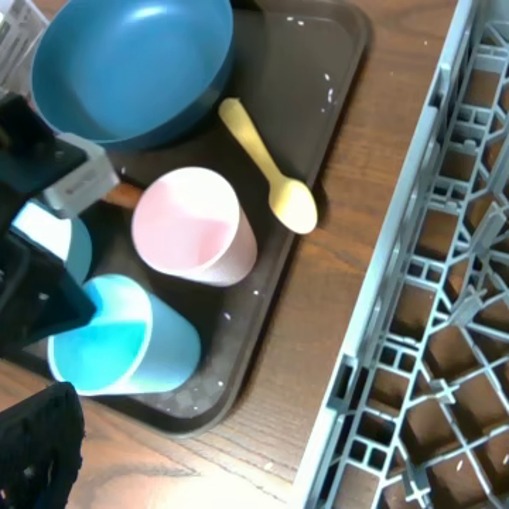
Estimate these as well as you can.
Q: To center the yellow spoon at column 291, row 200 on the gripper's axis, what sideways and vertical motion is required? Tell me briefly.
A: Shift 7 millimetres left and 43 millimetres down.
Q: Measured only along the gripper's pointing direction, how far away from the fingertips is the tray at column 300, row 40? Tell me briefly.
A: 412 millimetres more.
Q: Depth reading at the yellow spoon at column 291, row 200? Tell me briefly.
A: The depth is 366 millimetres.
